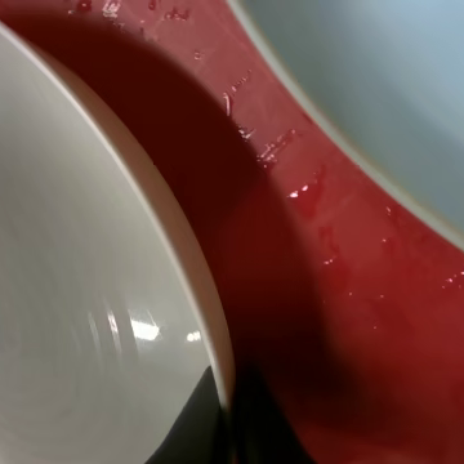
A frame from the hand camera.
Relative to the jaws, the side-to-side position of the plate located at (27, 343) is 2.5 in to the left.
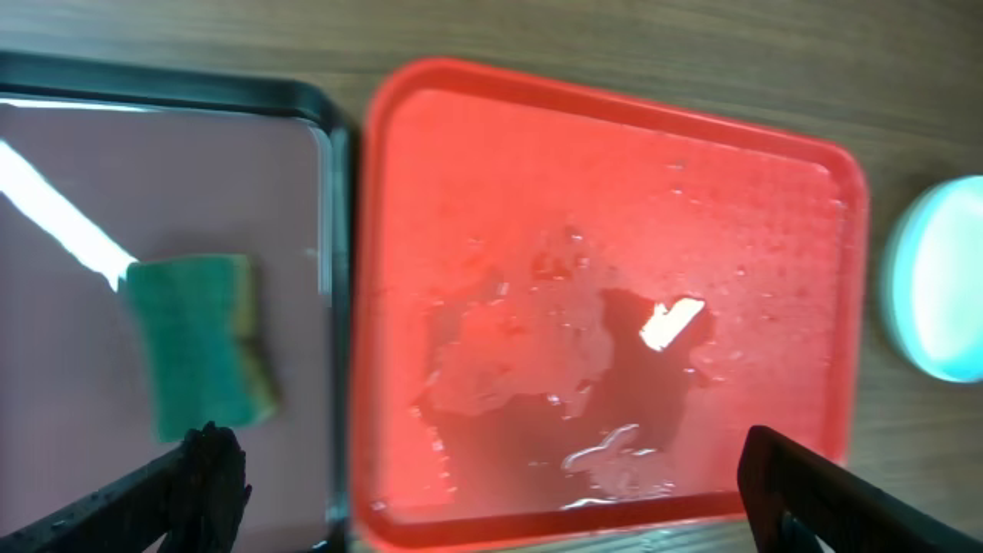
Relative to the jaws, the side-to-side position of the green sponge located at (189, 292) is 5.9 in to the left.
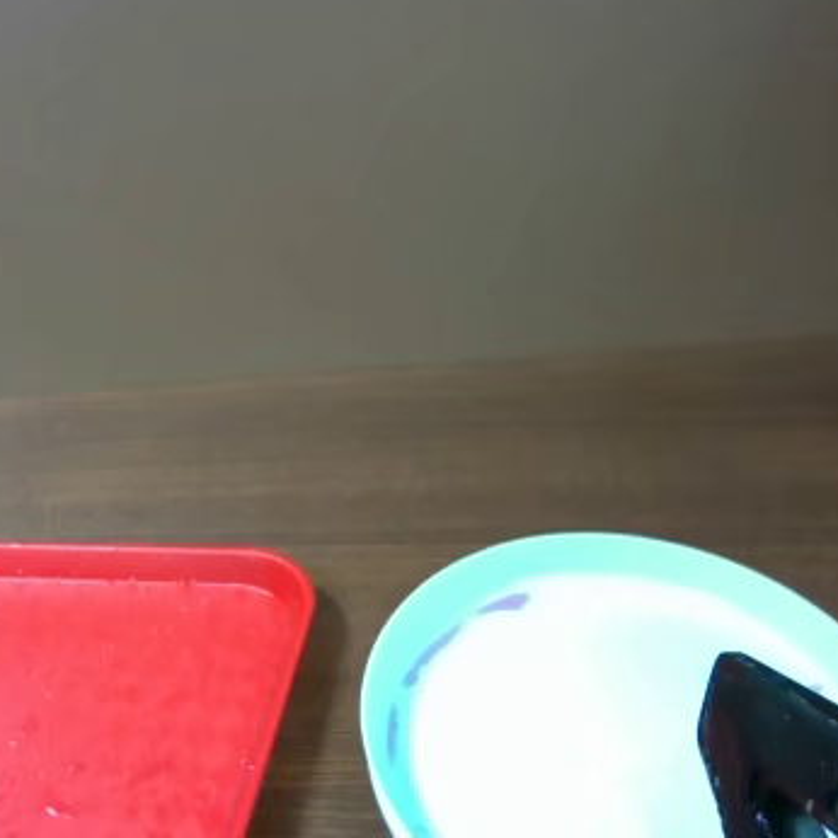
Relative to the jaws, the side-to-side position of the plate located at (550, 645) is 3.7 in to the right.
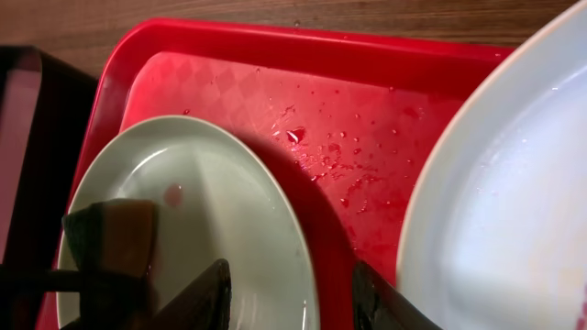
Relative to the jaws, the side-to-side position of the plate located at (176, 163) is 2.6 in to the left.
